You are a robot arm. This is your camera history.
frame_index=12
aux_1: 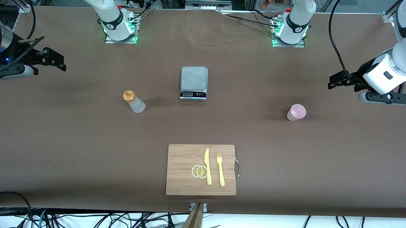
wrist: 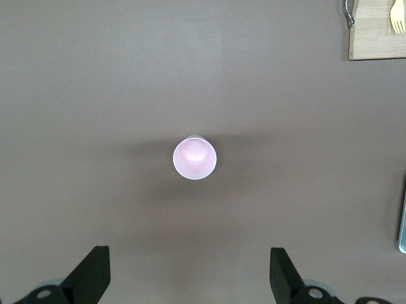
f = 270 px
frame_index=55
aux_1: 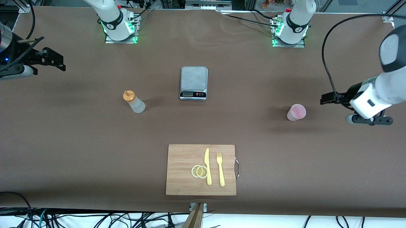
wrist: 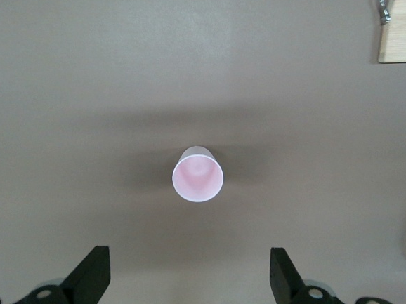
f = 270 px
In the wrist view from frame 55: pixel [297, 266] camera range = 57 centimeters.
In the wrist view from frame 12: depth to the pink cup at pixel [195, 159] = 56 centimeters.
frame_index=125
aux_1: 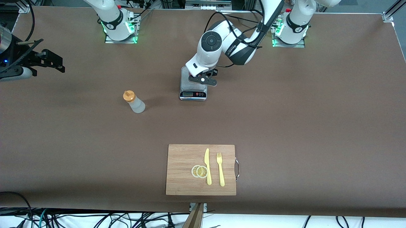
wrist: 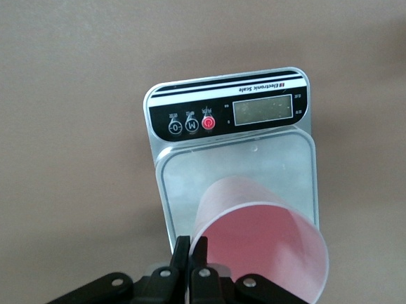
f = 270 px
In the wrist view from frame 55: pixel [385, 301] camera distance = 9 centimeters.
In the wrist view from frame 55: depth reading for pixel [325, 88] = 46 centimeters.
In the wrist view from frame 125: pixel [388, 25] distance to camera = 25 centimeters.
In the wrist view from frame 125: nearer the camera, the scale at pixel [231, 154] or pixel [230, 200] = Pixel [230, 200].
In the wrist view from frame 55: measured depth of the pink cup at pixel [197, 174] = 49 centimeters.
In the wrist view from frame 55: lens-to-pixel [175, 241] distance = 53 centimeters.
